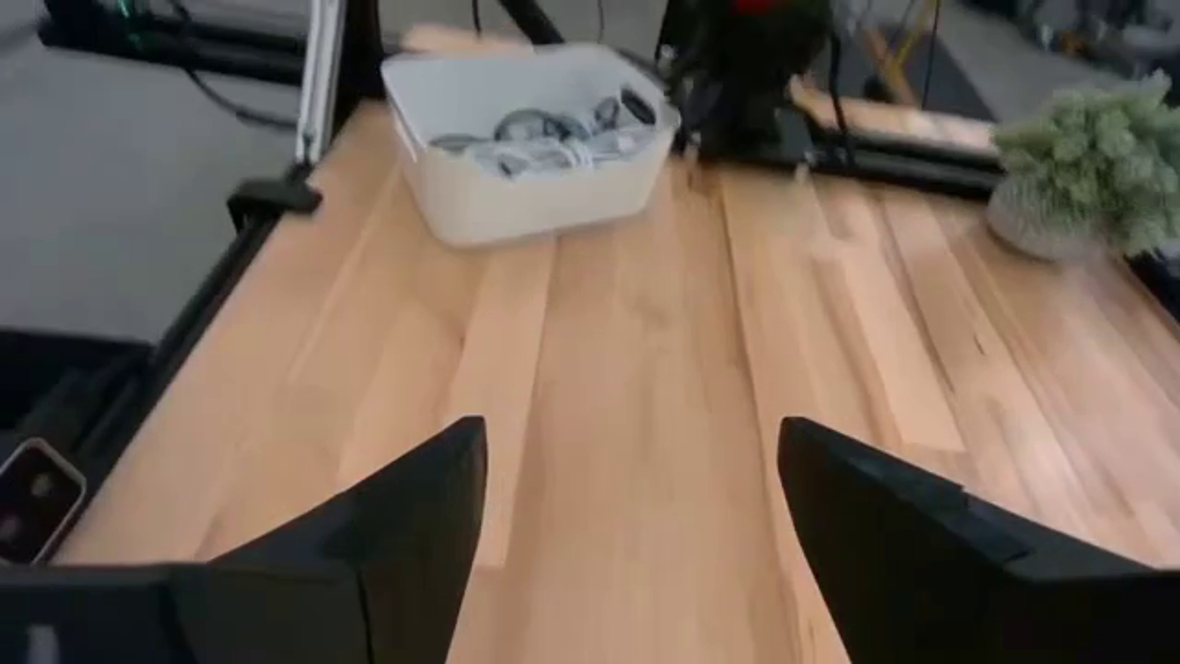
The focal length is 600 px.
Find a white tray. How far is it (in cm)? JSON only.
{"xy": [526, 194], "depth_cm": 40.6}
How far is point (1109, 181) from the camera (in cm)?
44.2
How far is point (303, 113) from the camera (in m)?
0.476
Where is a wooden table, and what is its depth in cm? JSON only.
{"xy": [609, 332], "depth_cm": 39.8}
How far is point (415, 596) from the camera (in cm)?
7.2
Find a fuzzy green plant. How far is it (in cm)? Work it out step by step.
Location: (1097, 157)
Edge pixels: (1079, 87), (1087, 257)
Apparent size = √((1087 − 1079)² + (257 − 87)²) = 170 px
Physical size ≈ 13.8 cm
Distance = focal length × physical size / apparent size = 600 × 13.8 / 170 = 48.7 cm
